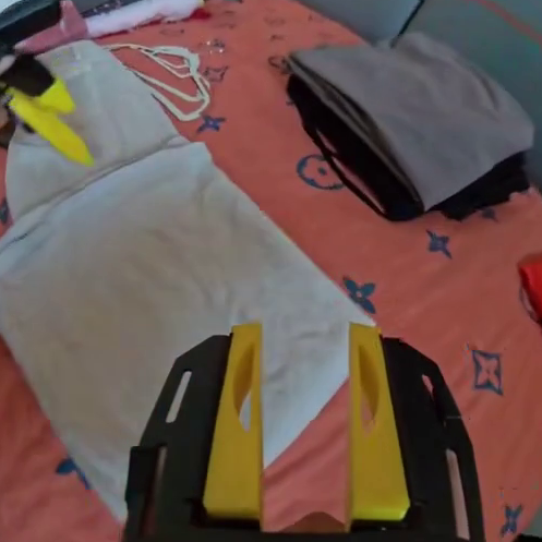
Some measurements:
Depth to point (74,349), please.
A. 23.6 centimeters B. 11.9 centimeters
A. 23.6 centimeters
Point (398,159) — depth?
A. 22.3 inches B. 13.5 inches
B. 13.5 inches
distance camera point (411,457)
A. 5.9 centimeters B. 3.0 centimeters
A. 5.9 centimeters
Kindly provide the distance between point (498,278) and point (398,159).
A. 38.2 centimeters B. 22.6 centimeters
B. 22.6 centimeters
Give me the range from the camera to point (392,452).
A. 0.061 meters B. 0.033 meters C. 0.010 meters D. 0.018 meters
A. 0.061 meters
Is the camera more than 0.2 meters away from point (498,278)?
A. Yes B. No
A. Yes
